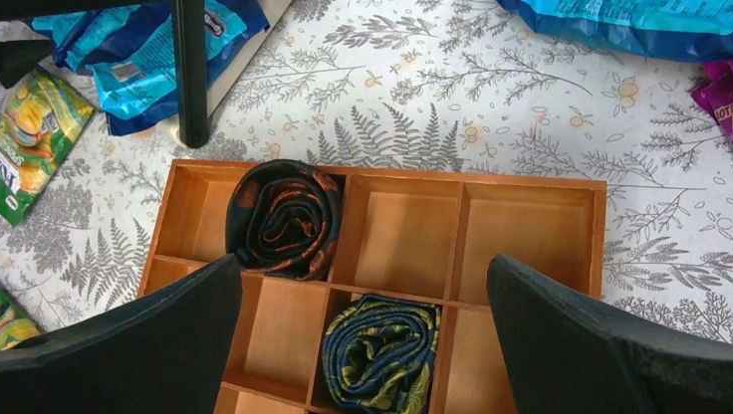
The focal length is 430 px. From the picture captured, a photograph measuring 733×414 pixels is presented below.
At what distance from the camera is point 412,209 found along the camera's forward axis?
345 mm

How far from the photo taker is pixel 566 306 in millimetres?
95

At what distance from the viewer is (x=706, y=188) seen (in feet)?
0.939

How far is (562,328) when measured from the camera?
3.64 inches

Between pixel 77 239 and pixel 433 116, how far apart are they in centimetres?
40.1

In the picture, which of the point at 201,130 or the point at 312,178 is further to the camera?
the point at 201,130

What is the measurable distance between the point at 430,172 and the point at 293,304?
0.522ft

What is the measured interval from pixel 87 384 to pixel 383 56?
0.373 meters

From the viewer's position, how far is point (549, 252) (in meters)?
0.304

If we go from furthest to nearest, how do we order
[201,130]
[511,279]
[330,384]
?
[201,130], [330,384], [511,279]

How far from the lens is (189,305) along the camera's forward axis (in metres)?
0.106

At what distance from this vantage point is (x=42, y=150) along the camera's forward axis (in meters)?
0.489

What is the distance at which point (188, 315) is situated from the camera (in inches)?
4.15

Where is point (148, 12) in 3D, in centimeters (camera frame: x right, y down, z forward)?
(-21.2, -19.0, 41.8)

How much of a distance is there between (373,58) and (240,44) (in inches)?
5.02

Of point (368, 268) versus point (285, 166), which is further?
point (368, 268)

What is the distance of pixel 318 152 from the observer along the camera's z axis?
1.286ft

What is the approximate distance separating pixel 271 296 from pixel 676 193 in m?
0.314

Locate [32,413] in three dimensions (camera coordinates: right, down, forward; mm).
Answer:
(-45, 28, 57)

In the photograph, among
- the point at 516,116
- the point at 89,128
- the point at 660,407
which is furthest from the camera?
the point at 89,128

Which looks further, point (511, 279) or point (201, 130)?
point (201, 130)

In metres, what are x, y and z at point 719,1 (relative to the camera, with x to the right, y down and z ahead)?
(0.218, -0.127, 0.265)

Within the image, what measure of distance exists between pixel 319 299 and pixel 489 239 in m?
0.143
